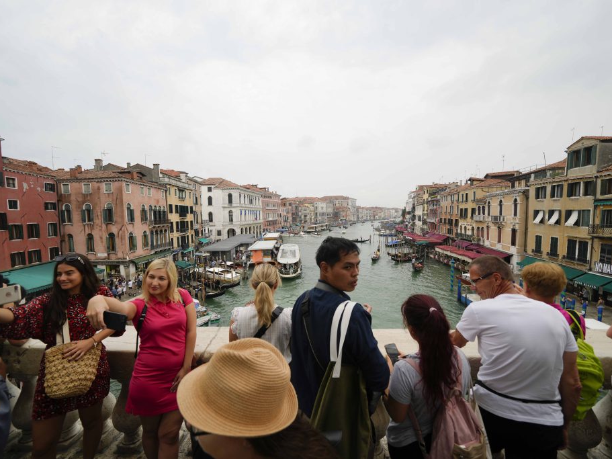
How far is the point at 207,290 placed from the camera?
68.9 ft

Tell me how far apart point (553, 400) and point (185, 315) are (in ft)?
6.10

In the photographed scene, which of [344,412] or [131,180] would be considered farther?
[131,180]

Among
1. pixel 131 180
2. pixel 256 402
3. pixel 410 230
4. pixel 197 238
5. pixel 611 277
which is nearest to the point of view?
pixel 256 402

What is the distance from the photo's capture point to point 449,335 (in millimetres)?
1305

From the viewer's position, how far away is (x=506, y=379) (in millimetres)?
1430

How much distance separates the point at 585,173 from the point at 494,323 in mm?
20728

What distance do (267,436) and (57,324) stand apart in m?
1.34

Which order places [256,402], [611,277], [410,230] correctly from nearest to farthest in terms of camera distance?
[256,402], [611,277], [410,230]

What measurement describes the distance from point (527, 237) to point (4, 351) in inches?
1055

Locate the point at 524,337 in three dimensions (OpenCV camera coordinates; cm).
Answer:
(95, 47, 138)

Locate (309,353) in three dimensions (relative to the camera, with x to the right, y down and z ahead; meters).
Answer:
(0.01, 0.56, 1.42)

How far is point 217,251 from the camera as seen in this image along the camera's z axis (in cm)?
3039

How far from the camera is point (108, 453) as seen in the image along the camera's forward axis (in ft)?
6.35

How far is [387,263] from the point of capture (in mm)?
33668

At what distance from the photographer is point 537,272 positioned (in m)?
1.78

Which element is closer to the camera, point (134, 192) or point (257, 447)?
point (257, 447)

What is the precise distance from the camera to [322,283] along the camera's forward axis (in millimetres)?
1509

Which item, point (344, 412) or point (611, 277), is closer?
point (344, 412)

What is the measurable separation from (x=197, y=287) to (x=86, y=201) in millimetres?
9281

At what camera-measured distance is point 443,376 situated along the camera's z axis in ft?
4.18

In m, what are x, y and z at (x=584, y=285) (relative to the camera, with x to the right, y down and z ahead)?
(14.18, 2.85, 16.21)

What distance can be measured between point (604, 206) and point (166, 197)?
1132 inches
